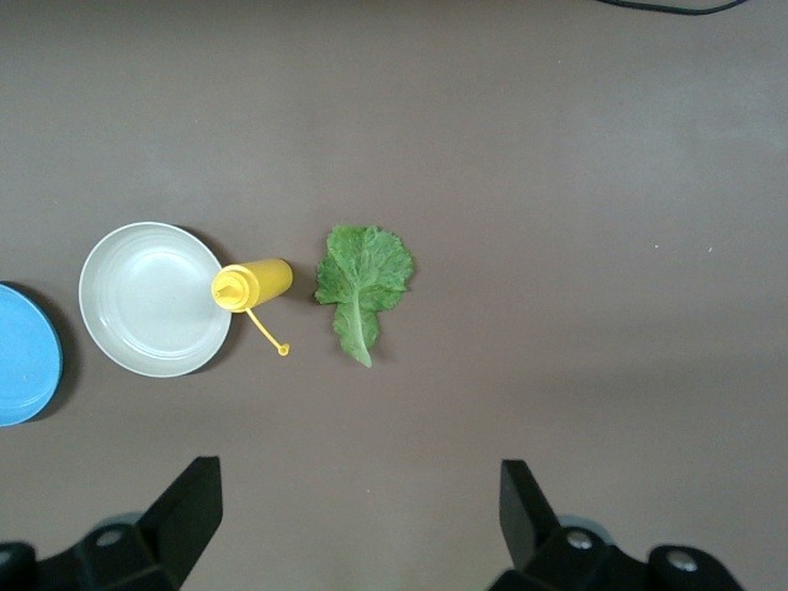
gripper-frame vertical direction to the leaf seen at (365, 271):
up
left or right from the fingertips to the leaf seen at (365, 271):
left
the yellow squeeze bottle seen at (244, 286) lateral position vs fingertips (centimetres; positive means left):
13.3
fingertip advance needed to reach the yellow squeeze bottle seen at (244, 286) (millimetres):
301
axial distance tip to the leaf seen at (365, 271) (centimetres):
42.5
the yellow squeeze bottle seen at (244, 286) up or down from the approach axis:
up
